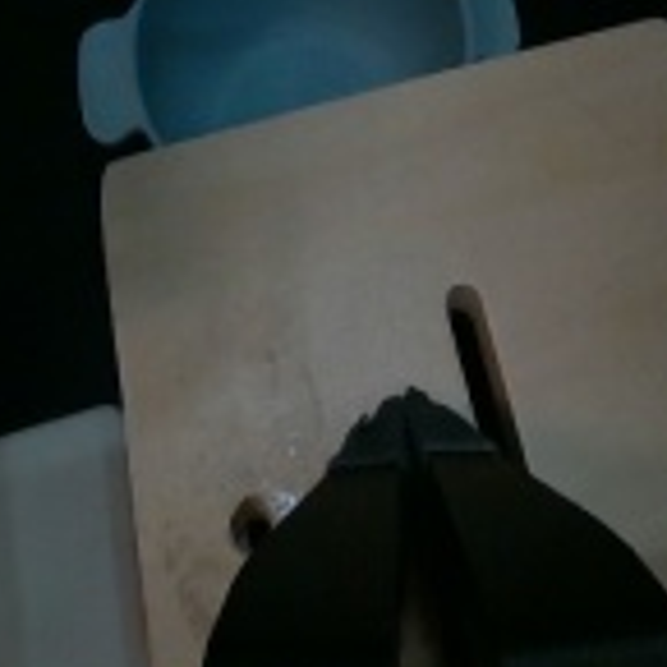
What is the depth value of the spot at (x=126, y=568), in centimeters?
approximately 18.4cm
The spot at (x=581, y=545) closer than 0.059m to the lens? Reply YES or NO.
NO
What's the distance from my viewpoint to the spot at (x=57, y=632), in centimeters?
approximately 17.9cm
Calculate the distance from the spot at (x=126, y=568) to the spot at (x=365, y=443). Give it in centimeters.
approximately 9.4cm
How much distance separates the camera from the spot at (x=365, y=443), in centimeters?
approximately 11.7cm
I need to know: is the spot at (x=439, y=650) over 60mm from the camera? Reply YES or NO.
YES
